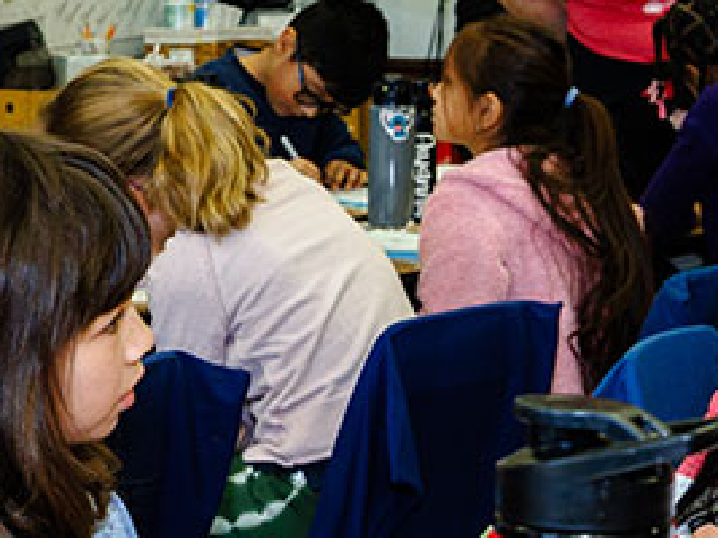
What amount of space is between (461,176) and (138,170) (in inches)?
23.3

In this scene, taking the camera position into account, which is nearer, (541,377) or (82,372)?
(82,372)

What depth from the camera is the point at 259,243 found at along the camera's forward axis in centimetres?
248

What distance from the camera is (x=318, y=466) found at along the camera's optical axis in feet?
8.08

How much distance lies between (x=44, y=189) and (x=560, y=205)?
1604 mm

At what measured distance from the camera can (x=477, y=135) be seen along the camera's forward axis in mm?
3173

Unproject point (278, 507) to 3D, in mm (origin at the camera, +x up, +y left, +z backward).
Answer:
(-318, 106, -2392)

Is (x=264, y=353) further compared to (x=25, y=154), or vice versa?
(x=264, y=353)

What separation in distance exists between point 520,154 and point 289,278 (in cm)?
57

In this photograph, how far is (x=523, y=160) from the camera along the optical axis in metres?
2.85

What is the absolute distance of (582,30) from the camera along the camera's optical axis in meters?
4.66

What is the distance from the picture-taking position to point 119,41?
6.21 metres

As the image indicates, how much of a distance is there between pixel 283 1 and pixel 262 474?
3948 millimetres

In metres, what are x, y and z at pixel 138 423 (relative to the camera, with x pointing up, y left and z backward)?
(-0.16, 0.22, -1.82)

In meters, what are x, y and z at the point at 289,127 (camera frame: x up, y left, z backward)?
(0.36, 0.18, -4.60)

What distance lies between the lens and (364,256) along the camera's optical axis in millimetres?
2536

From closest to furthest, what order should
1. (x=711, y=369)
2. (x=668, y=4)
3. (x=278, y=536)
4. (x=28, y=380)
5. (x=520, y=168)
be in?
(x=28, y=380) < (x=711, y=369) < (x=278, y=536) < (x=520, y=168) < (x=668, y=4)

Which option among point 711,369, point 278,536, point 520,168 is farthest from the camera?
point 520,168

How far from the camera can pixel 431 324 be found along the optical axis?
6.59ft

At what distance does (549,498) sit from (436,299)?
222cm

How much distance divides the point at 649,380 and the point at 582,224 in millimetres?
1021

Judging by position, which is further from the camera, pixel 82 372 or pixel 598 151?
pixel 598 151

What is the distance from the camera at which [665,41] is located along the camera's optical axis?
13.7ft
